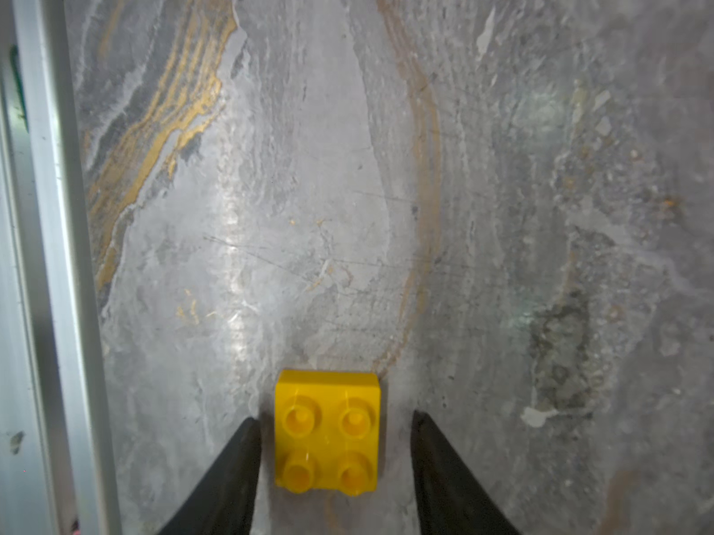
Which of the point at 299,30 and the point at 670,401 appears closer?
the point at 299,30

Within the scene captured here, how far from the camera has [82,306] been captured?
0.091 metres

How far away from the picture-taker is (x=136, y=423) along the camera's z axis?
0.096 m

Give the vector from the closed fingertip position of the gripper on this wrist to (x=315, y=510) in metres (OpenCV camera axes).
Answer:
(-0.005, 0.030, 0.008)

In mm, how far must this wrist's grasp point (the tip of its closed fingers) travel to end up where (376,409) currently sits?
19

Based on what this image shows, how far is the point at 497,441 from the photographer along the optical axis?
103 mm

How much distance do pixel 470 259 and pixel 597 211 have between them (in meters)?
0.040

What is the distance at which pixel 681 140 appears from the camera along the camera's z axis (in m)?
0.096

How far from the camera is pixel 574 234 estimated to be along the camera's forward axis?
97mm

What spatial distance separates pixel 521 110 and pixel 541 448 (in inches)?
3.97

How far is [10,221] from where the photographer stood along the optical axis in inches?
3.41

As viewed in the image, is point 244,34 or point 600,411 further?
point 600,411

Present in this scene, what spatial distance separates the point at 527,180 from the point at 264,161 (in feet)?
0.263

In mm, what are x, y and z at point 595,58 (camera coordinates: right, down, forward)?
(68, -57, 91)

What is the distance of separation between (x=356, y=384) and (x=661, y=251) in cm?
10.1

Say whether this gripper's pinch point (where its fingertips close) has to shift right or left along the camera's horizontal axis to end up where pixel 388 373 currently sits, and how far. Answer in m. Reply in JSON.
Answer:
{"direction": "right", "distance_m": 0.019}

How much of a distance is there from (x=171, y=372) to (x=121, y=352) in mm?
18

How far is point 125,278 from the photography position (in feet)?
0.296

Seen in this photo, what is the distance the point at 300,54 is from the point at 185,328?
8.8 cm

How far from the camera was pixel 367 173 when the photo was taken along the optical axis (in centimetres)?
9.1

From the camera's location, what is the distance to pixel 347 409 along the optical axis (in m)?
0.085

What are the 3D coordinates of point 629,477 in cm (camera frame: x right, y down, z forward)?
(8.9, 6.5, 10.8)

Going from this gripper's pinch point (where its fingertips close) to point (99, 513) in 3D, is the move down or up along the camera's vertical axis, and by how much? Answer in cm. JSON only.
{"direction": "down", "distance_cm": 3.4}

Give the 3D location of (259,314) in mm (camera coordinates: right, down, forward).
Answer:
(-32, 14, 94)
